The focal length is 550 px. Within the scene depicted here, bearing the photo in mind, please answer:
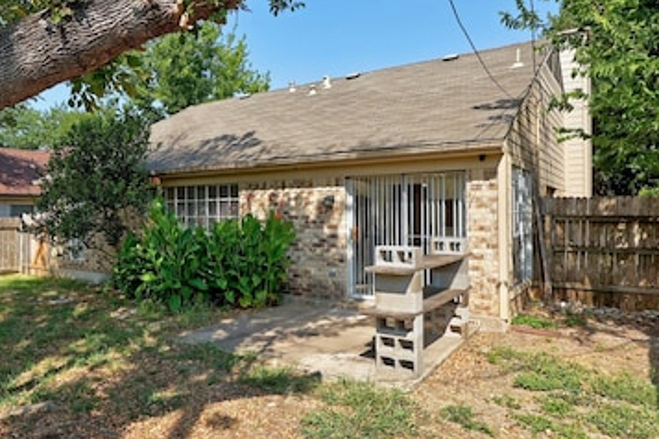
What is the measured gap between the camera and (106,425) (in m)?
4.04

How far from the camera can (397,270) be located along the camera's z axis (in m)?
5.52

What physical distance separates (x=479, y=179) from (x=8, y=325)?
23.1 feet

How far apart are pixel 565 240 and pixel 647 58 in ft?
12.2

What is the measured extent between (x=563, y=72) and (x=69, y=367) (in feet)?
44.0

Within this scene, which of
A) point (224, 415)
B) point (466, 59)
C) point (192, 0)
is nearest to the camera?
point (192, 0)

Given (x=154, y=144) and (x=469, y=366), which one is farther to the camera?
(x=154, y=144)

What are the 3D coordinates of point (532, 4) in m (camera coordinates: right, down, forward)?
(2.89, -3.16, 8.53)

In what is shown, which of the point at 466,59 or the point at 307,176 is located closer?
the point at 307,176

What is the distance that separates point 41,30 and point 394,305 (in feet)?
14.3

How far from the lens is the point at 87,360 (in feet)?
18.6

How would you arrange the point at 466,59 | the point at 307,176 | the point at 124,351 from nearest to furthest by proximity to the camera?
the point at 124,351 → the point at 307,176 → the point at 466,59

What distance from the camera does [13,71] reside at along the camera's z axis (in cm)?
192

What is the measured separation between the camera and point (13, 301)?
364 inches

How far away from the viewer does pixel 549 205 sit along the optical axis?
32.8 feet

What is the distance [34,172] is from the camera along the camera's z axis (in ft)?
63.2

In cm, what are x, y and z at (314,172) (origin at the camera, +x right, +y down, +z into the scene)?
(-30, -80, 933)

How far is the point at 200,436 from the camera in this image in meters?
3.96

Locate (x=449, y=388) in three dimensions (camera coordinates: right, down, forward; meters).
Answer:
(1.08, 1.58, 5.44)

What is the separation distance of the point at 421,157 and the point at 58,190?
22.6 feet

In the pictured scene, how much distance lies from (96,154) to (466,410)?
8292mm

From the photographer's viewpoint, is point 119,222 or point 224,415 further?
point 119,222

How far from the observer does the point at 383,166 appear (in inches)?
344
